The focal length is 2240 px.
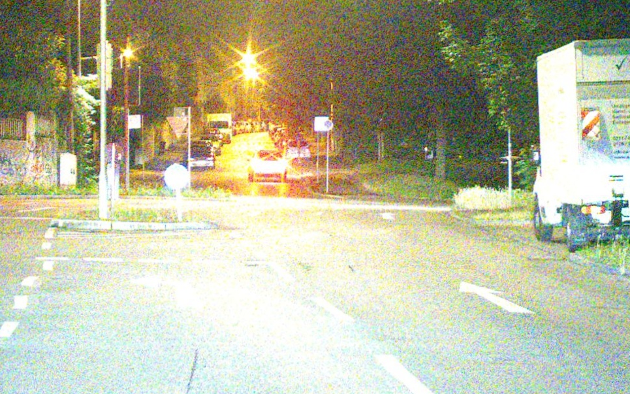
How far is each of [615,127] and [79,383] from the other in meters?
17.6

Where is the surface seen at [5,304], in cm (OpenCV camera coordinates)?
(-286, 99, 2067)

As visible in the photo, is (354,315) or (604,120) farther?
(604,120)

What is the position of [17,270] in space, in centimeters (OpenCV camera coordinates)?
(-345, 85, 2591)

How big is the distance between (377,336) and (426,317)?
6.85ft

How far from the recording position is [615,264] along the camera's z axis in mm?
28530

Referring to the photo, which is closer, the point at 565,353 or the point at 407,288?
the point at 565,353

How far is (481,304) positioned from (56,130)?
52.2m

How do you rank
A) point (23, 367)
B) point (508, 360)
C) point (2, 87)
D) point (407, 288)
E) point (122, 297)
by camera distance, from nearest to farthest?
point (23, 367), point (508, 360), point (122, 297), point (407, 288), point (2, 87)

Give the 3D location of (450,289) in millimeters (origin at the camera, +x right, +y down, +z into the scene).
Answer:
(1489, 1001, 24606)

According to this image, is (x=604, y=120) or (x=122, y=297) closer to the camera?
(x=122, y=297)

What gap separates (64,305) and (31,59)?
55.3m

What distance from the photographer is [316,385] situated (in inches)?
576

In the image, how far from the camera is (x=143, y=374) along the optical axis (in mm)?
14973

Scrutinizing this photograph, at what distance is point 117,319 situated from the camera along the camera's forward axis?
19335 mm

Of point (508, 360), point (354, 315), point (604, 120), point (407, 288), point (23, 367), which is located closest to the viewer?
point (23, 367)

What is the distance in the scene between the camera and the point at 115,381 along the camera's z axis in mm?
14561

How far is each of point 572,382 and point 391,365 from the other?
146cm

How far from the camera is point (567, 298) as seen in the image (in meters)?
23.6

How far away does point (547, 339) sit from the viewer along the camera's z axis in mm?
18149

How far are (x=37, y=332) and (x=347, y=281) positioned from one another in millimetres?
7674

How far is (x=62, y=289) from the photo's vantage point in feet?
74.2

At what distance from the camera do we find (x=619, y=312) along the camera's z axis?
70.7ft
